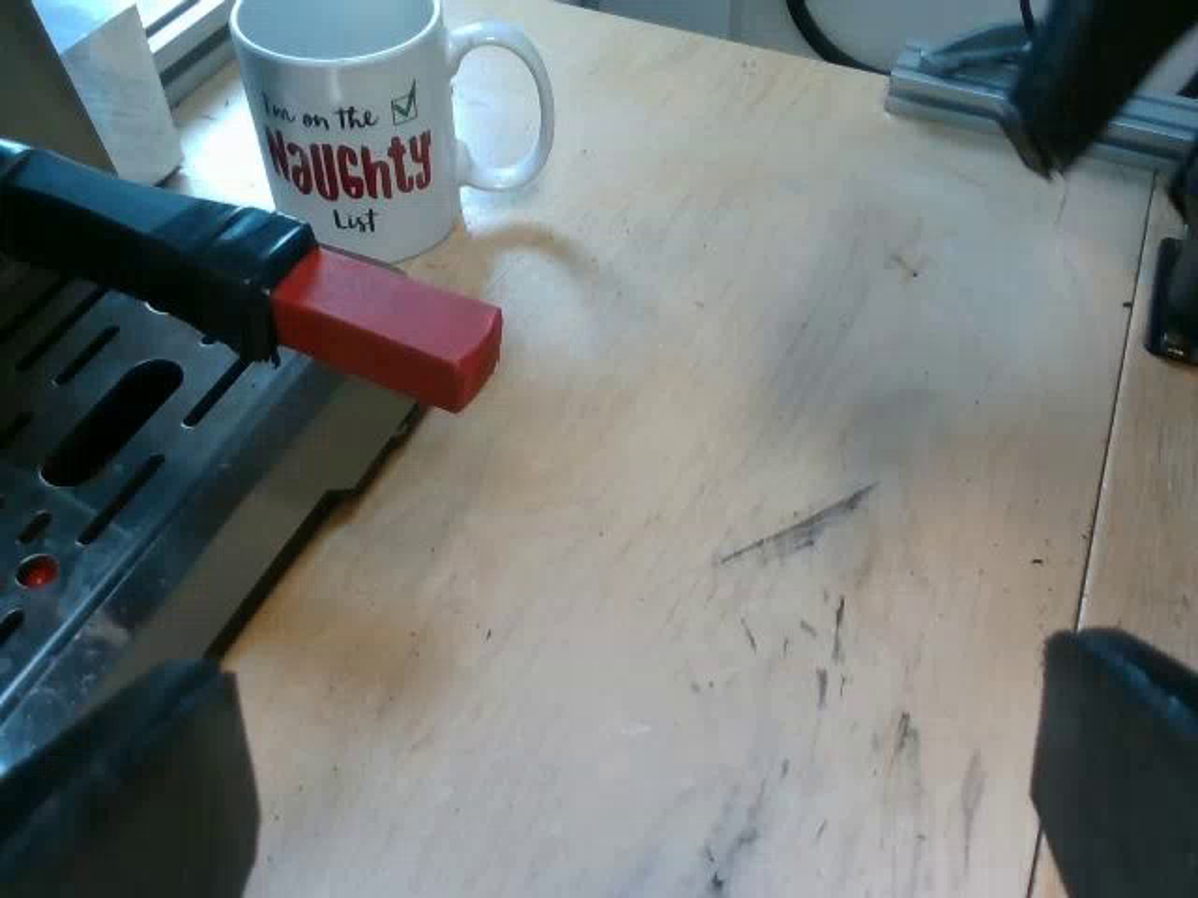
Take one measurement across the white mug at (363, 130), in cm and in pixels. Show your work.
Physical size: about 12.2 cm
Edge pixels: (255, 130), (553, 130)
Size in pixels = 553 - 255 = 298 px
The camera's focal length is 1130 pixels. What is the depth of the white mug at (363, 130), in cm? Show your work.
Depth = focal length * physical size / size in pixels = 1130 * 12.2 / 298 = 46.3 cm
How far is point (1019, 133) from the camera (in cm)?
22.2
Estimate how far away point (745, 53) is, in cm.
61.2
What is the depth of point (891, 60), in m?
1.320
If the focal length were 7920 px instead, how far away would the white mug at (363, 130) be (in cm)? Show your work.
Depth = focal length * physical size / size in pixels = 7920 * 12.2 / 298 = 324.2 cm
